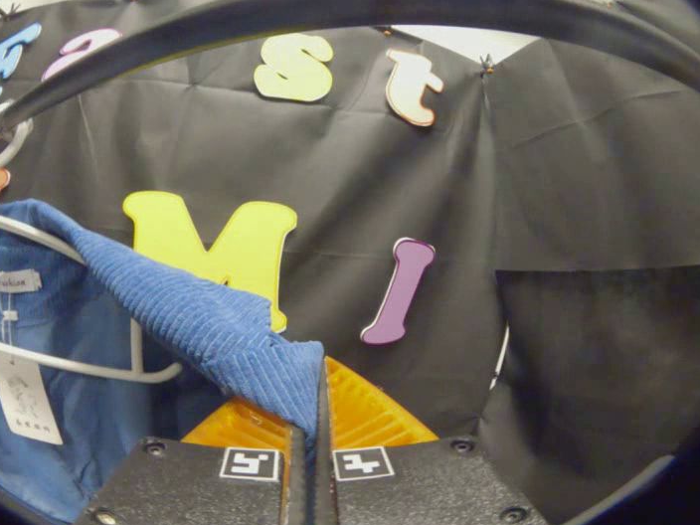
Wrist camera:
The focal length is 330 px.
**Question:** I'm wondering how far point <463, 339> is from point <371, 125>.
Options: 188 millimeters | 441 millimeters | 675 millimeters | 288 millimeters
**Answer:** 675 millimeters

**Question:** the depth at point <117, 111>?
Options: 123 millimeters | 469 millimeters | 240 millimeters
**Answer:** 469 millimeters

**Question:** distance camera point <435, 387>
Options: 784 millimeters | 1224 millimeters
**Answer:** 784 millimeters

